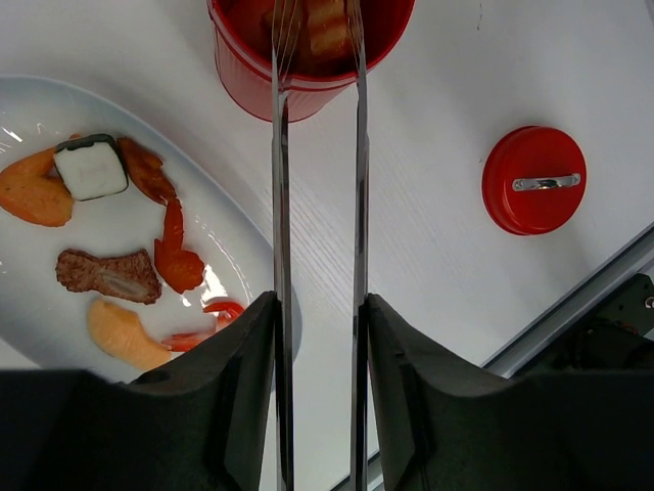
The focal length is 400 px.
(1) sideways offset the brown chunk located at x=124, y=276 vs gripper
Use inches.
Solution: Left 6.5 inches
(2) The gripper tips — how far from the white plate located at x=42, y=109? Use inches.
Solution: ~10.8 inches
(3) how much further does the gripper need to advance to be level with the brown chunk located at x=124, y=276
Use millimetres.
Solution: ~109 millimetres
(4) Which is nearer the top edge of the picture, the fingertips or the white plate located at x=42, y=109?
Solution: The white plate located at x=42, y=109
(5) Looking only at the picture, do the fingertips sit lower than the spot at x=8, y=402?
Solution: No
